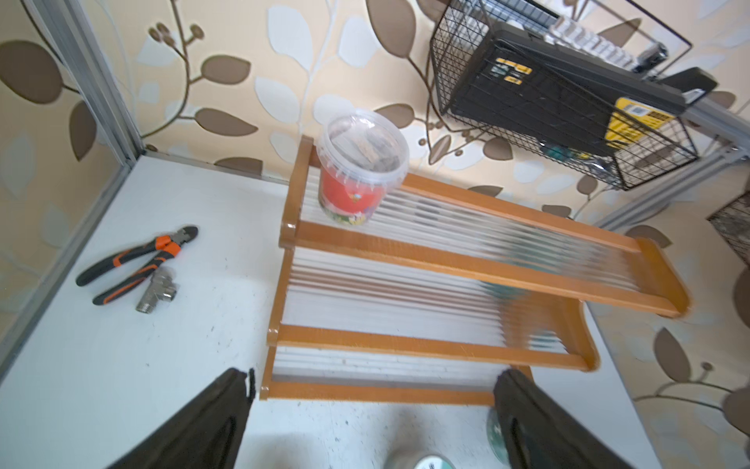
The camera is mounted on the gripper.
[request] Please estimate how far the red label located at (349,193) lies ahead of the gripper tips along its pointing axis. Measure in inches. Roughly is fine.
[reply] 5
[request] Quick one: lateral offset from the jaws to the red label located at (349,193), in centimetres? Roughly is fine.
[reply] left 2
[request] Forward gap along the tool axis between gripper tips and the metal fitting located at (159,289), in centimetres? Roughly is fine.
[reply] 25
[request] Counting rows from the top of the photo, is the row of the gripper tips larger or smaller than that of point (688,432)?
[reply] smaller
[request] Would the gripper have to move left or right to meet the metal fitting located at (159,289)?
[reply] left
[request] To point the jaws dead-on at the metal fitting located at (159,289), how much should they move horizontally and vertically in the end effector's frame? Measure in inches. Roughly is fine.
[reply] left 13 / down 6
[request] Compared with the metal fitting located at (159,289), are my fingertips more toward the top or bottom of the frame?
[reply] bottom
